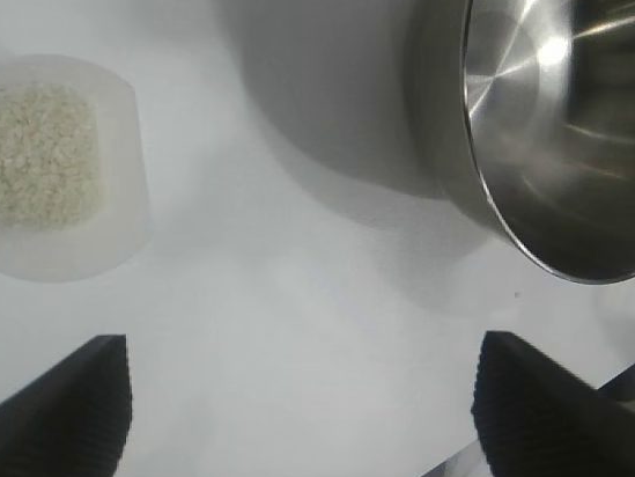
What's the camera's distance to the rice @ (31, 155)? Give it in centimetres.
24.5 centimetres

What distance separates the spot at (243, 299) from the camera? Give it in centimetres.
32.6 centimetres

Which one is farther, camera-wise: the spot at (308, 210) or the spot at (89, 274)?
the spot at (308, 210)

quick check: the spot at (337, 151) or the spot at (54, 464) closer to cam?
the spot at (54, 464)

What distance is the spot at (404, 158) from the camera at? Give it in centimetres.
36.3 centimetres

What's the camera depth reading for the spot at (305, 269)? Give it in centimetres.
34.2 centimetres

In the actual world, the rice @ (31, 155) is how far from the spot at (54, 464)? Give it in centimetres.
18.7 centimetres

